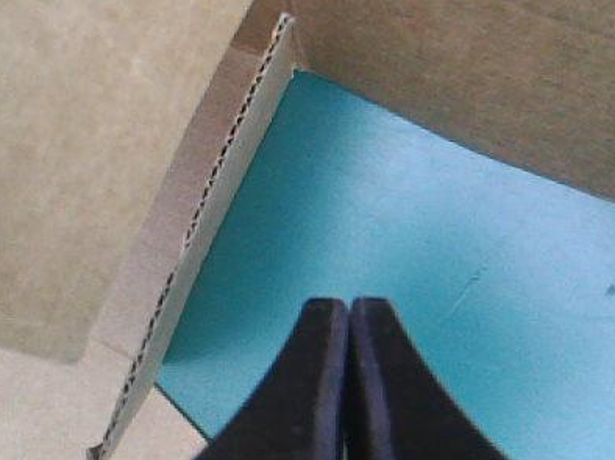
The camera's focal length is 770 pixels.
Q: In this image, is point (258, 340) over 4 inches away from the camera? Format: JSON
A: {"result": true}
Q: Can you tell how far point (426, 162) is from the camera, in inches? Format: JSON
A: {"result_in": 8.7}
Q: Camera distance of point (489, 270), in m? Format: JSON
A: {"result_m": 0.217}
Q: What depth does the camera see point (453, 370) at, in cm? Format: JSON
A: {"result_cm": 21.9}
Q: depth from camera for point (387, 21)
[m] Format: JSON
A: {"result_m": 0.174}
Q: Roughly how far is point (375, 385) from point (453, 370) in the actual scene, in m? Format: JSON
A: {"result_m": 0.131}
